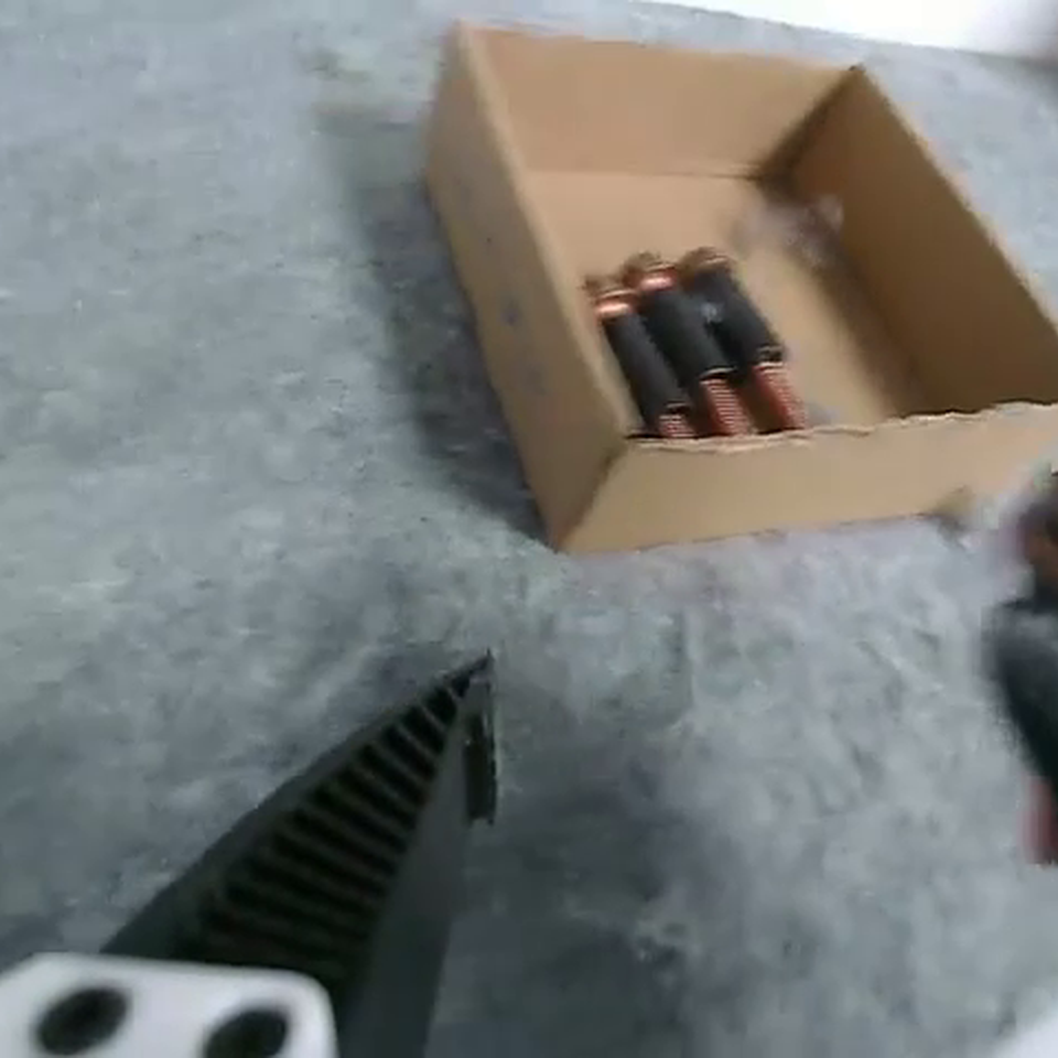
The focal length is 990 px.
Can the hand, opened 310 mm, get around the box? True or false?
true
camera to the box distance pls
I'd estimate 257 mm.
